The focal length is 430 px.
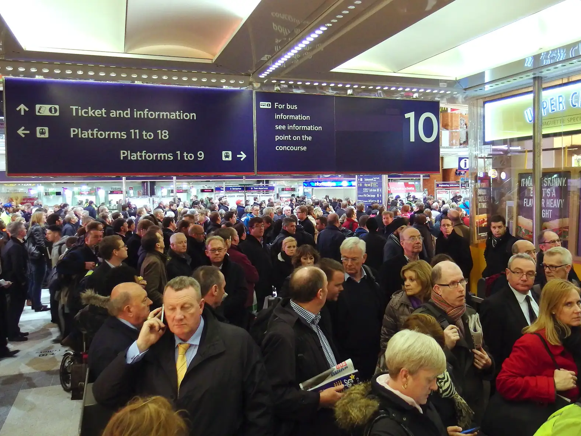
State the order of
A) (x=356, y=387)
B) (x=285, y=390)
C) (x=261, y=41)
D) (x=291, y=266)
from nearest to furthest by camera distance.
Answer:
(x=356, y=387), (x=285, y=390), (x=261, y=41), (x=291, y=266)

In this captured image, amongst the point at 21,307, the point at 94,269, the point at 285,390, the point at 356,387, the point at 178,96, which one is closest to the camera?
the point at 356,387

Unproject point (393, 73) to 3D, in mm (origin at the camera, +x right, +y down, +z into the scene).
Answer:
(1060, -1486, 4477)

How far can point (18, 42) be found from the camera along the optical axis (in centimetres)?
325

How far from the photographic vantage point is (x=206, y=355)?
7.34ft

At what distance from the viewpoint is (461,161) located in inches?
690

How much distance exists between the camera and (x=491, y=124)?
6.65m

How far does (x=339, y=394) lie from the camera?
8.17 ft

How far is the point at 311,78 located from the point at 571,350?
10.4ft

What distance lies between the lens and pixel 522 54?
4.42 metres

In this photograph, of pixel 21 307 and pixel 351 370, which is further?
pixel 21 307

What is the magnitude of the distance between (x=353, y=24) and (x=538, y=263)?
3.57 metres

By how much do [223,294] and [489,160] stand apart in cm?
500

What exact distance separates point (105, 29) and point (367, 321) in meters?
3.23

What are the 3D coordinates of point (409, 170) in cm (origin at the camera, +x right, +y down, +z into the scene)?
(132, -53, 482)

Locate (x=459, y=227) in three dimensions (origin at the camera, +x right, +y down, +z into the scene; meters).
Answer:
(2.89, 0.16, 7.43)

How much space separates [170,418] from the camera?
1523 millimetres

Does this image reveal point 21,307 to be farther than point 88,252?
Yes

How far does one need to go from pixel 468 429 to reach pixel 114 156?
3.45 meters

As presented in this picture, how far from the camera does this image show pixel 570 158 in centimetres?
599

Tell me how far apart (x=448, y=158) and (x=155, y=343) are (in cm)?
2788

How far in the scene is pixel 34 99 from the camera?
3.68 meters
